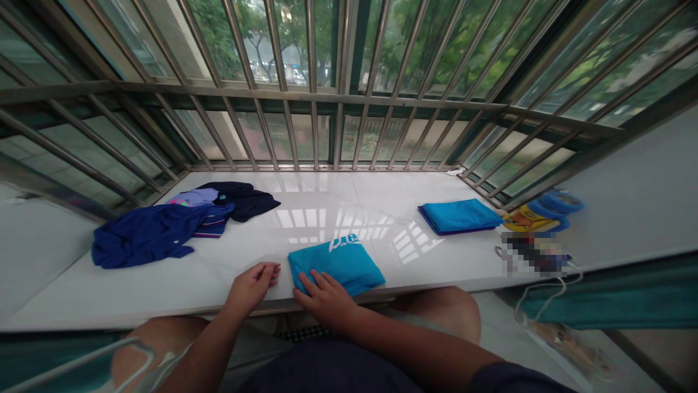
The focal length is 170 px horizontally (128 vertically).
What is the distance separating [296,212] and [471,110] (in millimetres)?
1248

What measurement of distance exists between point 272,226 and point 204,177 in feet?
2.367

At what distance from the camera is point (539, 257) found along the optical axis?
57.8cm

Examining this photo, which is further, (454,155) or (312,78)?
(454,155)

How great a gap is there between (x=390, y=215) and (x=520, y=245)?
2.190ft

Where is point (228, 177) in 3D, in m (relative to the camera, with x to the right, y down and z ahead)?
(-0.548, -0.085, 0.801)

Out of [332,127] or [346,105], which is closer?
[346,105]

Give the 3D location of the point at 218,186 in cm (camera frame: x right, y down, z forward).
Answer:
(-51.2, -2.4, 69.1)

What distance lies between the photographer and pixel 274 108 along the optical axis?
701 millimetres

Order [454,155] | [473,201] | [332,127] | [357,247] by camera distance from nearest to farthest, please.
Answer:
[357,247] → [473,201] → [332,127] → [454,155]

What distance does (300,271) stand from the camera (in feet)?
1.517

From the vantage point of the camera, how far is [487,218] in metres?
0.606

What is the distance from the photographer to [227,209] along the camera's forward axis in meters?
0.582

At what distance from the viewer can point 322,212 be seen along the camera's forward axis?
1.364 m

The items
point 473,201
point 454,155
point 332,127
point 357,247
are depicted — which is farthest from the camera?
point 454,155

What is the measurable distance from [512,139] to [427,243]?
1.068 m

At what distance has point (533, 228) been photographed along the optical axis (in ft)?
1.977

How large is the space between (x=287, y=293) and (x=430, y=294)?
20.30 inches

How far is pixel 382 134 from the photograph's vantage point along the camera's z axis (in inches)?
29.95

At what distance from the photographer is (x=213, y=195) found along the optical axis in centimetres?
64.0

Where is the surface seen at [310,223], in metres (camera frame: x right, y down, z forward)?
(-0.287, 0.359, 1.440)

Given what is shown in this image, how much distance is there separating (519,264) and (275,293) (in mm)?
821
